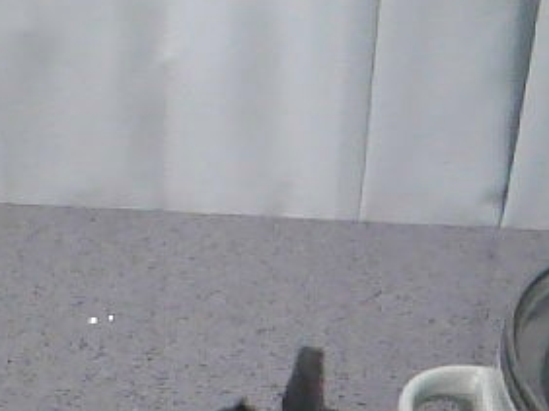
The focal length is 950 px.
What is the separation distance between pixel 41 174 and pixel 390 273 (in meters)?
0.29

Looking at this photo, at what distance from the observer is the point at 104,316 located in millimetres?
625

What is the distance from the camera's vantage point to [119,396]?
54.1 cm

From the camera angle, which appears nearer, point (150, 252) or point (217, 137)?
point (150, 252)

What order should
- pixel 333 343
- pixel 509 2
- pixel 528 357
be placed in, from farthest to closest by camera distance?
pixel 509 2 → pixel 333 343 → pixel 528 357

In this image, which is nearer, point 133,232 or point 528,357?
point 528,357

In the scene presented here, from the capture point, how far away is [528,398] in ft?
1.03

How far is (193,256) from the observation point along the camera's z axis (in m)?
0.72

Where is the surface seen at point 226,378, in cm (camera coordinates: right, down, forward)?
(-2.8, 10.3, 56.3)

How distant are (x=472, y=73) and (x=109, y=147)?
0.953 ft

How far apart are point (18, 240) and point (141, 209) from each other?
0.356ft

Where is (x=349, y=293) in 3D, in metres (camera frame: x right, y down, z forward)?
(0.053, 0.062, 0.671)

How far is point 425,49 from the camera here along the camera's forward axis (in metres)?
0.73

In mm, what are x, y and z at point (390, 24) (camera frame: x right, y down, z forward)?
(86, -135, 720)

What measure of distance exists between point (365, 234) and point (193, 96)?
17.4 cm

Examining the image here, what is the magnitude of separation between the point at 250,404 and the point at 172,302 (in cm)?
12.8

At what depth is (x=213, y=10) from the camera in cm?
72.8

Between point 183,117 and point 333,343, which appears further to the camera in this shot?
point 183,117

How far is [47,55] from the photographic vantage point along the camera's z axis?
2.420 feet

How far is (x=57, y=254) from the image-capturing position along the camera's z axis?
2.329 feet

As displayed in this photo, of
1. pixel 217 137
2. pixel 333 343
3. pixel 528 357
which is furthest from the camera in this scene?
pixel 217 137

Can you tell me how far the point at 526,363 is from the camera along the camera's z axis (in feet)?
1.12

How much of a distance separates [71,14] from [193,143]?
0.13 meters
